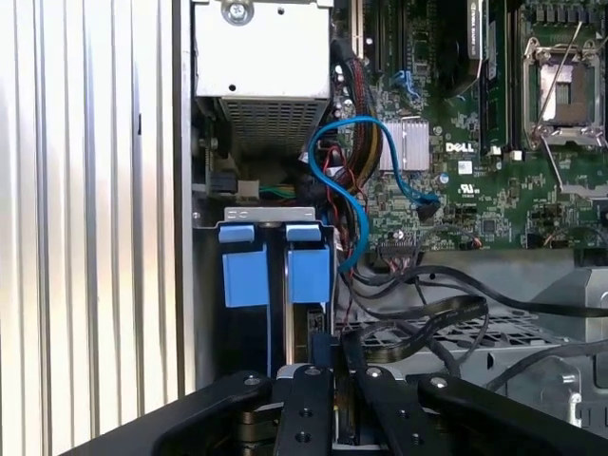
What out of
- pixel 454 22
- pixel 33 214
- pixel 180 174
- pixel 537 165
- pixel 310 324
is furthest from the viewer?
pixel 537 165

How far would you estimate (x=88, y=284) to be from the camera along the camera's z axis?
319 millimetres

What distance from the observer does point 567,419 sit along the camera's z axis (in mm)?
200

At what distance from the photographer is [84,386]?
31.8 centimetres

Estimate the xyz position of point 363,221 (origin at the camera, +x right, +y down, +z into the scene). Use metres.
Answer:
(0.035, -0.007, 0.221)

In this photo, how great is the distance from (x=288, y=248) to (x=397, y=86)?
0.212 meters

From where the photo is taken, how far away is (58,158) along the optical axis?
1.035ft

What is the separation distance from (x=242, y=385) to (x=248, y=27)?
15.4 centimetres

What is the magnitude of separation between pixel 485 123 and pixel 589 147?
0.361ft

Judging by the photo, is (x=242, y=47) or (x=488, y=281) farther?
(x=488, y=281)

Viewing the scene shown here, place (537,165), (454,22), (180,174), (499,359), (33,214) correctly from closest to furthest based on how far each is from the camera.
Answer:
(180,174), (499,359), (454,22), (33,214), (537,165)

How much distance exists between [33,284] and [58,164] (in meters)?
0.103

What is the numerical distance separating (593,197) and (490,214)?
79 mm

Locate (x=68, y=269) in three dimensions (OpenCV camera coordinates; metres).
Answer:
(-0.199, 0.031, 0.317)

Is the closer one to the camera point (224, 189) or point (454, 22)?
point (224, 189)

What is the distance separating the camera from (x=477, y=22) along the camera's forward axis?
0.860 ft

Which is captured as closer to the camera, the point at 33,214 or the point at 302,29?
the point at 302,29

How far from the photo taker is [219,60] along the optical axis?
172mm

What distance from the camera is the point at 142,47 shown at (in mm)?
326

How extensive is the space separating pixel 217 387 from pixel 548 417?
0.084 meters

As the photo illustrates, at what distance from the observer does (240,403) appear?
0.330 ft

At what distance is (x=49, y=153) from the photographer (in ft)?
1.032

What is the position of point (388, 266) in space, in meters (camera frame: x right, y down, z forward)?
(0.074, 0.029, 0.330)
